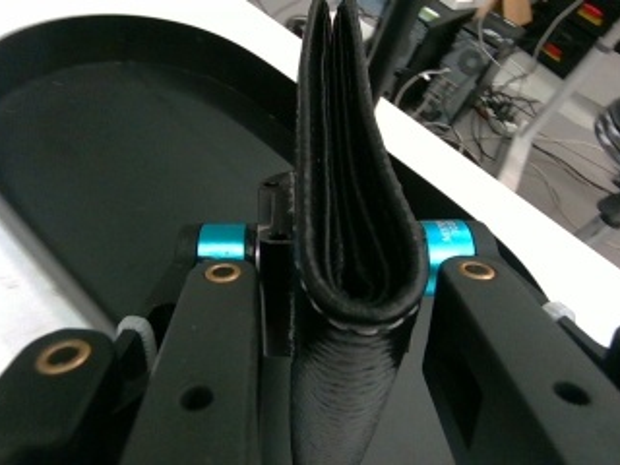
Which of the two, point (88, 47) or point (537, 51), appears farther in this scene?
point (537, 51)

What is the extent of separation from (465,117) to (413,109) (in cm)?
26.5

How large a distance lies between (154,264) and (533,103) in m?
1.983

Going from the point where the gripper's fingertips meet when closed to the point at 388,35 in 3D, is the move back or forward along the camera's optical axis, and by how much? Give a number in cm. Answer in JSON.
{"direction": "forward", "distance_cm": 5.7}

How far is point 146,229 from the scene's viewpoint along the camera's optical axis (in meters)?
0.180

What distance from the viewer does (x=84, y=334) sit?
0.062m

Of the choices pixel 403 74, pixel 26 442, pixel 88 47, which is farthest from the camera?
pixel 403 74

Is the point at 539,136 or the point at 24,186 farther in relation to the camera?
the point at 539,136

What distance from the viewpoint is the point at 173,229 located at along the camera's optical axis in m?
0.184

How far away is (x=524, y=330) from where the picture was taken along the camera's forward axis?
0.063 metres

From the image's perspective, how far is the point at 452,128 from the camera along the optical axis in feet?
5.079

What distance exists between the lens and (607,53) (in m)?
1.265

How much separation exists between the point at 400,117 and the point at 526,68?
2.116 meters

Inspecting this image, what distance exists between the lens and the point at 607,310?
245 millimetres

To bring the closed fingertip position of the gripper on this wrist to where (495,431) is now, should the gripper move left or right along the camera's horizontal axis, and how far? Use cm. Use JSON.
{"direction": "right", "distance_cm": 2.2}

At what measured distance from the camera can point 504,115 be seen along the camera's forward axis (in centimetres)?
170.7

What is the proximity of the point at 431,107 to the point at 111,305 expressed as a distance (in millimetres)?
1530

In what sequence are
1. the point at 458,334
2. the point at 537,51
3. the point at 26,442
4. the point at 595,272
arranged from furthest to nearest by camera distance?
the point at 537,51 > the point at 595,272 > the point at 458,334 > the point at 26,442

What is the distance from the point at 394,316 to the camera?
0.208 ft

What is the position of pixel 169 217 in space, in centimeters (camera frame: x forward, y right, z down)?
(18.8, -6.3, -0.7)

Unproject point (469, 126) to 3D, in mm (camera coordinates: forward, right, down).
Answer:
(1608, 600, -398)

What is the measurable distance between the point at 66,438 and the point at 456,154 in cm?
31.3

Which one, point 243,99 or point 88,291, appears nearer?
point 88,291

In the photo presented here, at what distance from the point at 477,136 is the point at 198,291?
167.6 centimetres

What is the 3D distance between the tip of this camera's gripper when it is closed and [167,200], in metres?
0.109

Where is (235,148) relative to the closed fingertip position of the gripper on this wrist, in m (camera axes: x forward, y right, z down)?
(0.115, -0.045, -0.052)

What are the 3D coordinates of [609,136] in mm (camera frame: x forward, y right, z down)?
(767, 532, -171)
